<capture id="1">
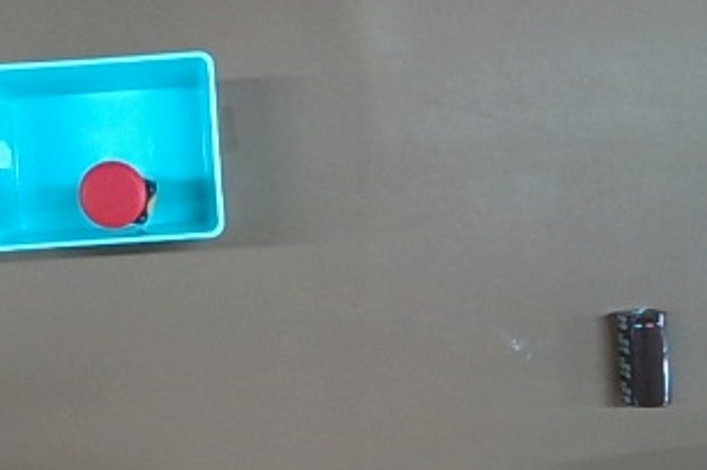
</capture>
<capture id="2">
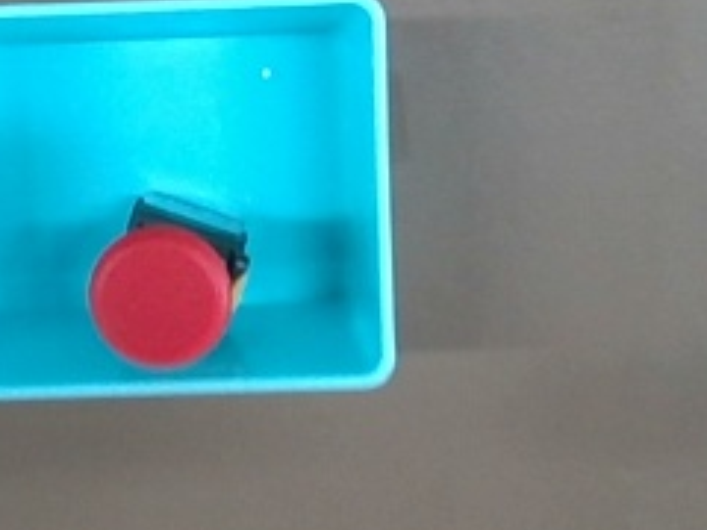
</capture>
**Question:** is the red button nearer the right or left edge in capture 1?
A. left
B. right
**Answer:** A.

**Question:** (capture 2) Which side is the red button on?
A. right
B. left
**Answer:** B.

